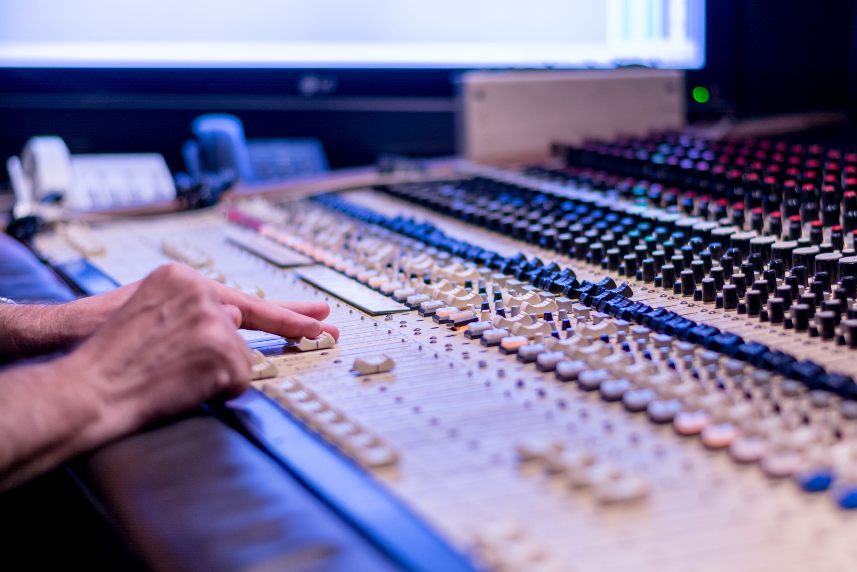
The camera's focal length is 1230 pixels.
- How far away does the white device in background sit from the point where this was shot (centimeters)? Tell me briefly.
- Roughly 150.0 centimetres from the viewpoint.
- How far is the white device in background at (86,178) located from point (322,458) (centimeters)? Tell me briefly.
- Roughly 90.6 centimetres in a straight line.
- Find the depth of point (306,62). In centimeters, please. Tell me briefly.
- 167.0 centimetres, roughly.
